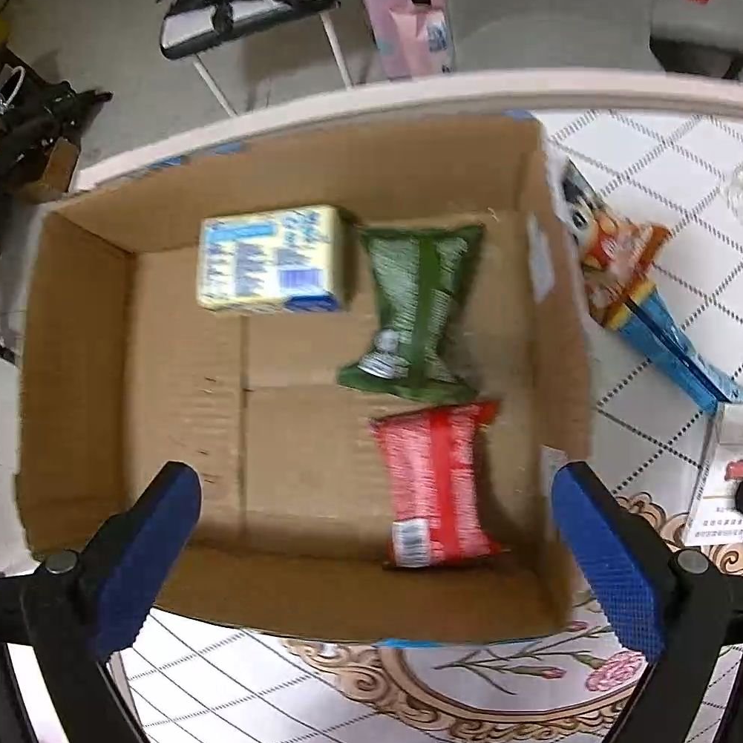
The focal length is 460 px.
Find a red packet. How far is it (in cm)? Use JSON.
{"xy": [436, 484], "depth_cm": 25.4}
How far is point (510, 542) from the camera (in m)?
0.265
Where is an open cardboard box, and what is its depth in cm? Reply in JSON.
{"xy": [88, 349], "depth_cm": 30.9}
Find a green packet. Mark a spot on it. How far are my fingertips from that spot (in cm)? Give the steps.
Where the fingertips would meet: pixel (373, 452), depth ~ 13.1 cm
Green packet: pixel (414, 305), depth ~ 25.7 cm
Forward = object depth - fingertip depth = 25.7 - 13.1 = 12.6 cm
Right of the fingertips ~ 2.3 cm
Down from the fingertips ~ -5.1 cm
Distance = sqrt(forward**2 + right**2 + down**2) = sqrt(12.6**2 + 2.3**2 + (-5.1)**2) = 13.8 cm
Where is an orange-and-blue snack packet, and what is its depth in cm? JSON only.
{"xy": [637, 291], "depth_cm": 26.4}
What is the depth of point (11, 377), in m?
1.285
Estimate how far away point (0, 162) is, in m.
1.082
